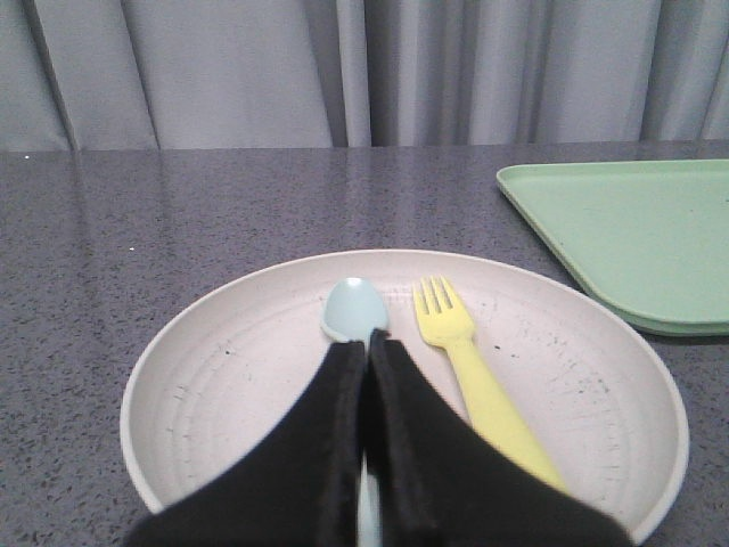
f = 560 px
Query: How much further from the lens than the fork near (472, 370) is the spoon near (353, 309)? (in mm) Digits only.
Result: 44
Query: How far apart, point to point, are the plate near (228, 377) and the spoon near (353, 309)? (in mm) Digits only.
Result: 71
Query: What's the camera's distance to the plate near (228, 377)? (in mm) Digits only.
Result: 245
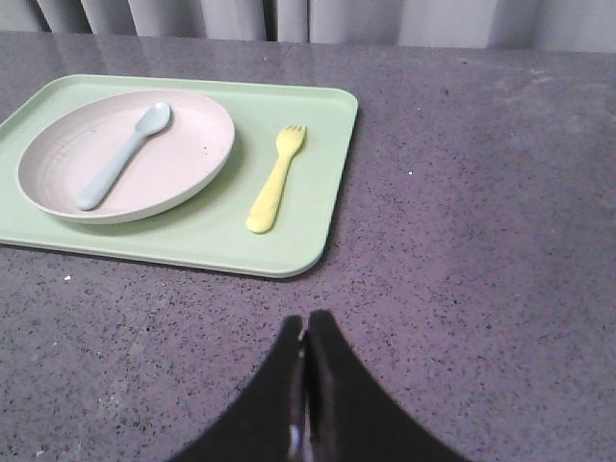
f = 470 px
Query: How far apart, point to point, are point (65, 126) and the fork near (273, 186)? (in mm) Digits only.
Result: 232
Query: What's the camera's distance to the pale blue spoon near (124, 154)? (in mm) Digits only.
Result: 462
